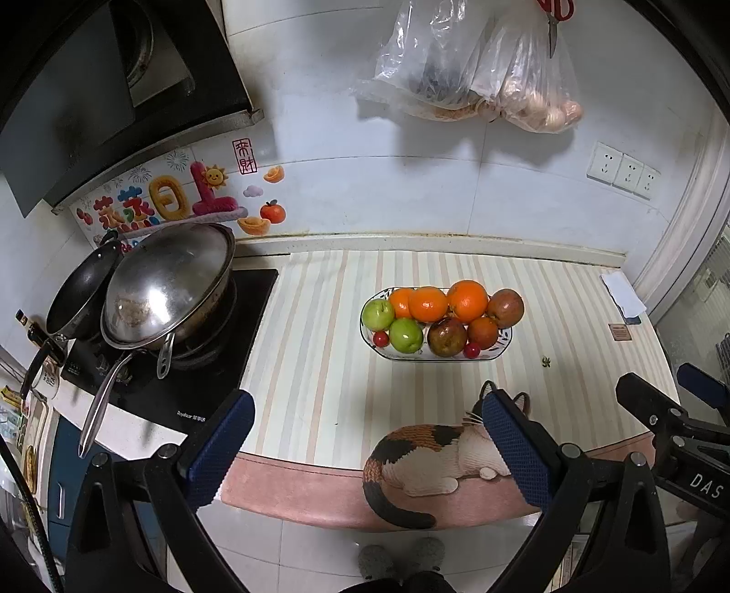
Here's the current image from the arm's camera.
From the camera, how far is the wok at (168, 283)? Depth: 369 mm.
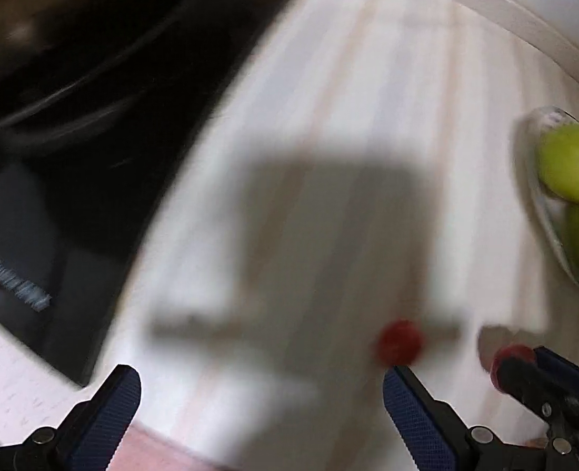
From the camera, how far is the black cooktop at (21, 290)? Depth: 164 mm.
